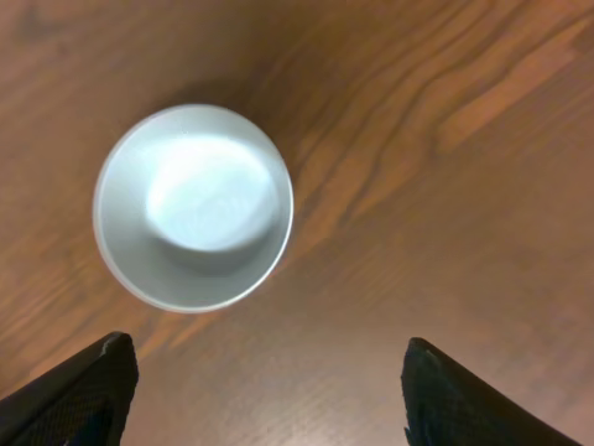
Q: Please give distance of the spot at column 76, row 26 from the spot at column 328, row 35. Give it in centimetres.
A: Approx. 19.5 centimetres
Q: Please give distance of the spot at column 536, row 373 from the spot at column 418, row 394. Give it in centimetres.
A: Approx. 20.5 centimetres
Q: Please give distance of the spot at column 443, row 176 from the spot at column 525, row 114. Give it in centimetres.
A: Approx. 6.2 centimetres
Q: How far is the spot at column 418, row 394 from where the picture was taken in centimetres?
A: Approx. 8.8 centimetres
